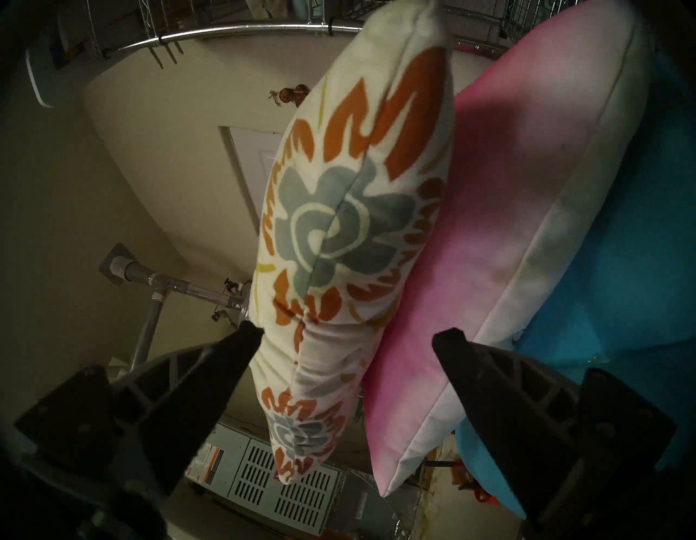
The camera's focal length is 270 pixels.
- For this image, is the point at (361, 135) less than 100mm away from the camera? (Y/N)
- Y.
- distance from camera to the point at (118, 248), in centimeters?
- 186cm.
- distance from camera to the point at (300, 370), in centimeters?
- 15cm.
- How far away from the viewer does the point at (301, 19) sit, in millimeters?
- 368mm.
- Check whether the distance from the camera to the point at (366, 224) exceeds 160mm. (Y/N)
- N.
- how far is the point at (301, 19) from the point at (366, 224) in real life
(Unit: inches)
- 19in.
